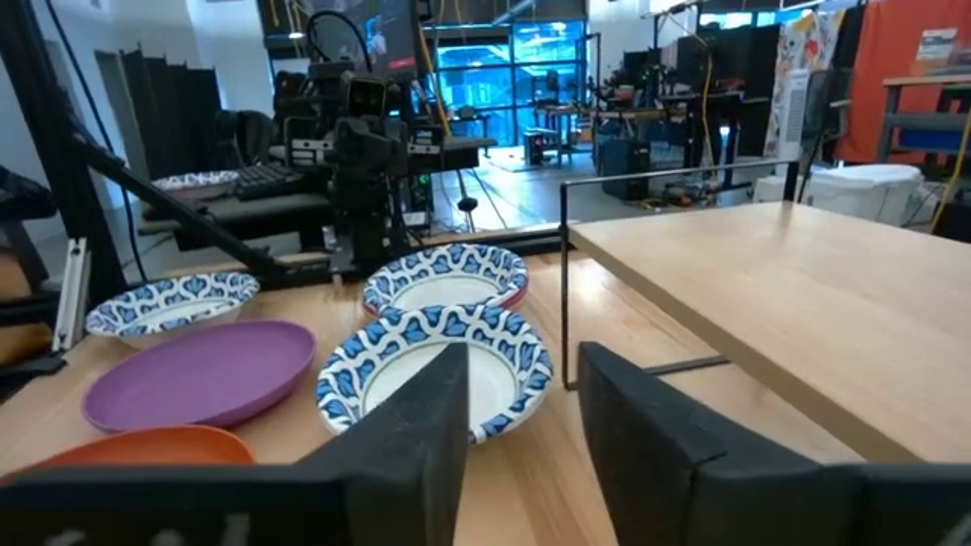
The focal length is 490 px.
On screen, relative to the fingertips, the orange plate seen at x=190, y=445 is lower.
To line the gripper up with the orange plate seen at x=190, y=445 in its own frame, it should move 20.3 centimeters to the left and 16.1 centimeters down.
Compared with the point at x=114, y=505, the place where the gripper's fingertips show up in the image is higher.
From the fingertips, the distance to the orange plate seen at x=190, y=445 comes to 30.7 centimeters.
